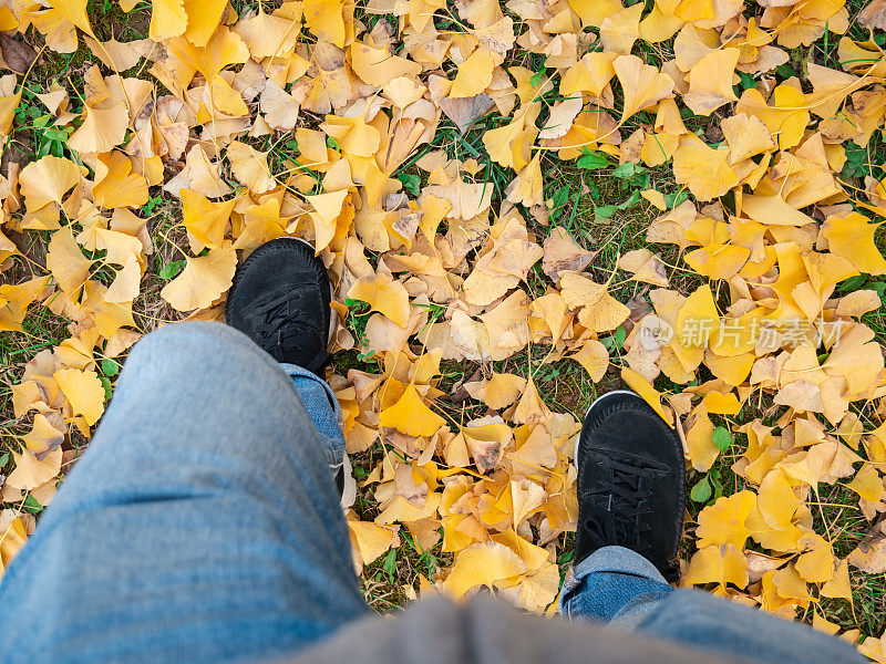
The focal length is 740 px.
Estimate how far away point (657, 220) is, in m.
0.679
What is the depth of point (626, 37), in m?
0.659
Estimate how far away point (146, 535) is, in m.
0.387
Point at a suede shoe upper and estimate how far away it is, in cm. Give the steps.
Pixel: (630, 481)
Endpoints: (617, 393), (668, 579)
Apparent size = sqrt((668 - 617)^2 + (579 - 393)^2) = 193 px
Actual size: about 17.9 cm
Depth = focal length * actual size / apparent size = 740 * 17.9 / 193 = 68.6 cm
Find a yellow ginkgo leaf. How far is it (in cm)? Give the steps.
Pixel: (482, 568)
Endpoints: (443, 582), (518, 556)
Apparent size = sqrt((518 - 443)^2 + (582 - 556)^2) = 79 px
Actual size: about 7.0 cm
Depth = focal length * actual size / apparent size = 740 * 7.0 / 79 = 65.6 cm
